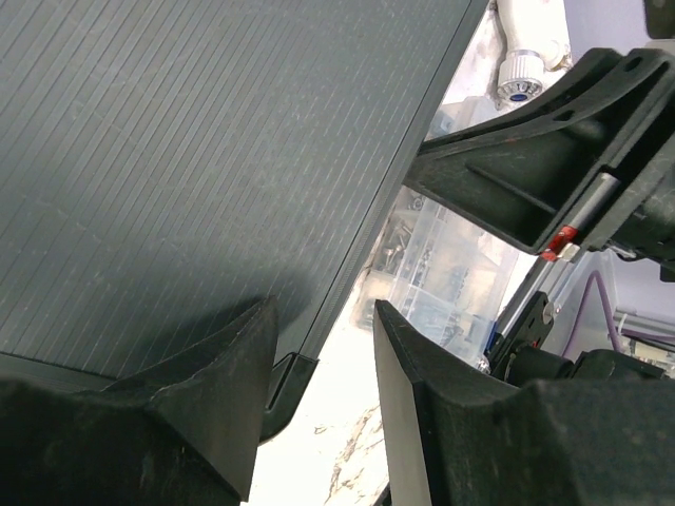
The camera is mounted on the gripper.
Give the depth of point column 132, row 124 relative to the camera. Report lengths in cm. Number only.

10.9

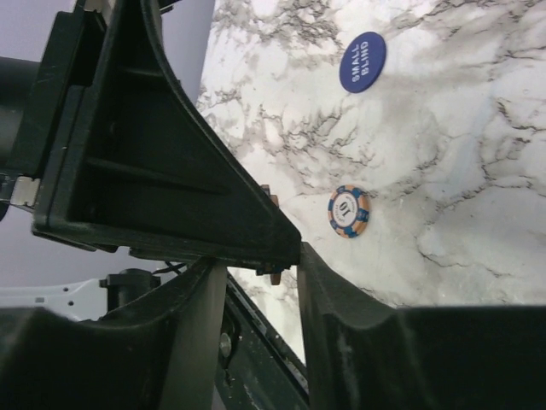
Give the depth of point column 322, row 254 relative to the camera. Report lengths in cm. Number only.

30.0

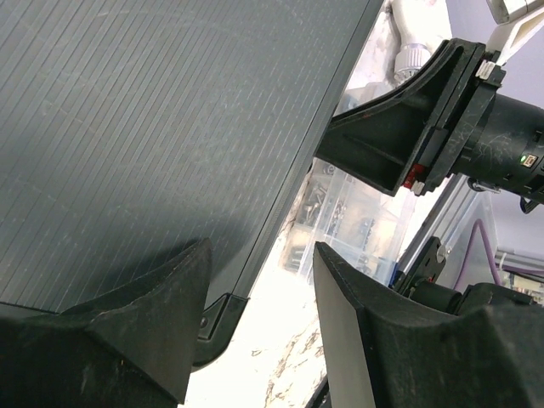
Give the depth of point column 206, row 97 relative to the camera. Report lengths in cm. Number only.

13.2

